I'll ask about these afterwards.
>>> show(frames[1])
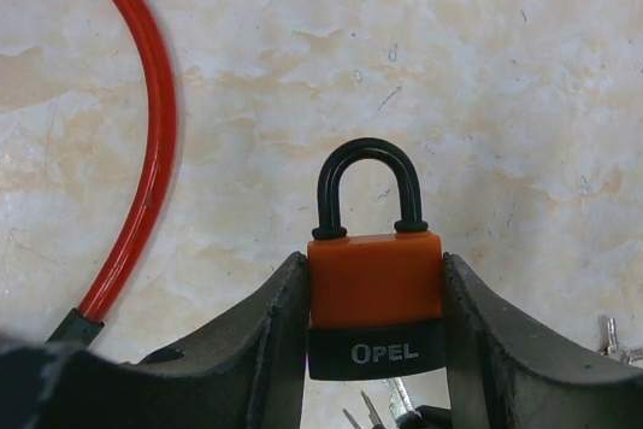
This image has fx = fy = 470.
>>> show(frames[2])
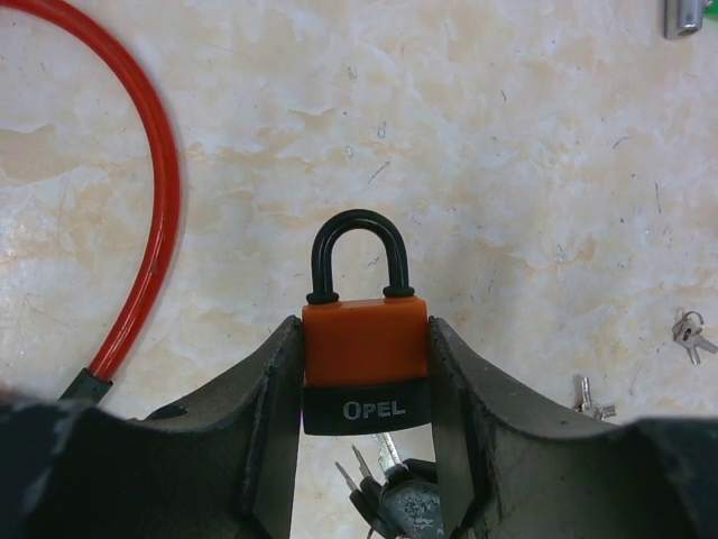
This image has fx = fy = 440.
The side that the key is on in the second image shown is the right.
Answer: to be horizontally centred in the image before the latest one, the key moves left.
